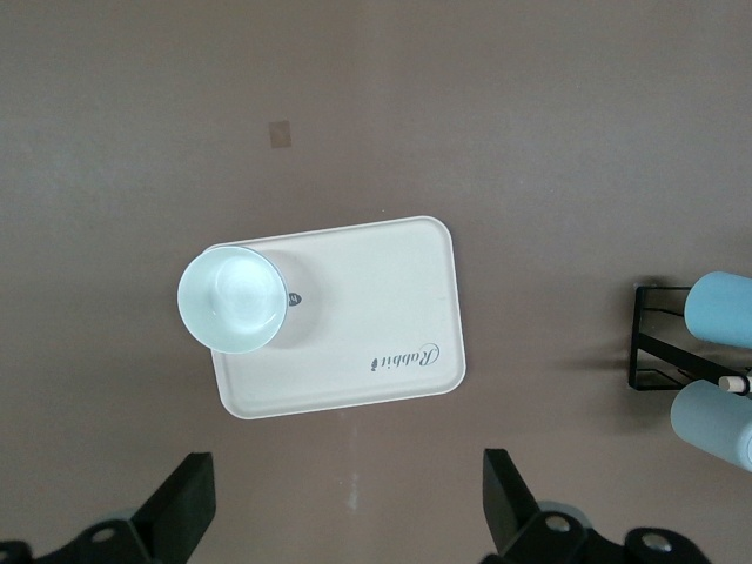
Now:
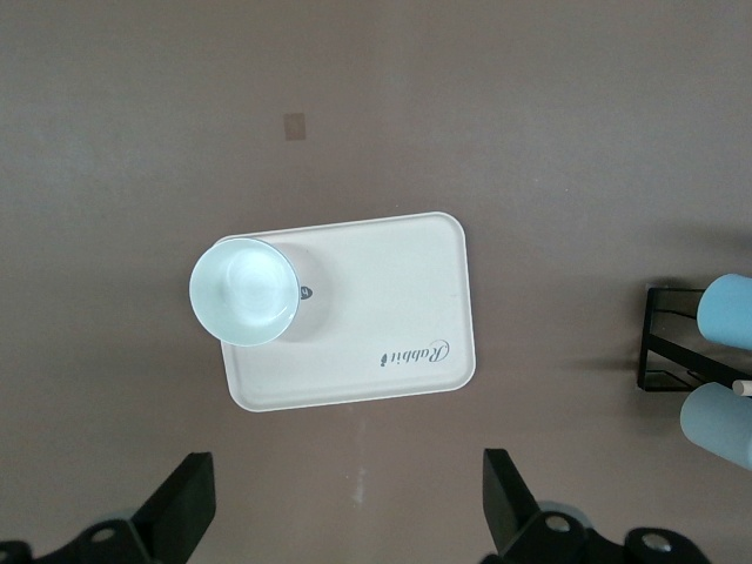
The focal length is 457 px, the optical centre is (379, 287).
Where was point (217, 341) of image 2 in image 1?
[208, 349]
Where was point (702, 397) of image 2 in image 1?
[690, 395]
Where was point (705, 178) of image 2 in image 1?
[689, 176]
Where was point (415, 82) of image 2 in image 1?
[398, 88]
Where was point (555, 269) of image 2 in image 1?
[542, 270]
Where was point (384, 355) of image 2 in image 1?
[375, 360]
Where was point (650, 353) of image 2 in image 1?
[640, 351]
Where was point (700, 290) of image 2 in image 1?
[687, 288]
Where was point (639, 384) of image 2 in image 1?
[630, 383]
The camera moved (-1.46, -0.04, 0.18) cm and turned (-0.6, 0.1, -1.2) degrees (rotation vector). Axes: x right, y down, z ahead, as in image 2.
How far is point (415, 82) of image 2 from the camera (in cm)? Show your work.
In image 1: (398, 88)
Lens distortion: small
Corrected for the turn = (398, 88) rotated by (0.6, -0.1, 1.2) degrees = (402, 83)
Disparity in x = 402 - 415 = -13 px
Pixels from centre = 402 - 379 = 23 px
Depth = (focal length * move right - pixels from centre * move ahead) / disparity = (457 * (-1.46) - 23 * 0.18) / (-13) = (-667.22 - 4.14) / (-13) = -671.36 / (-13) = 51.6 cm
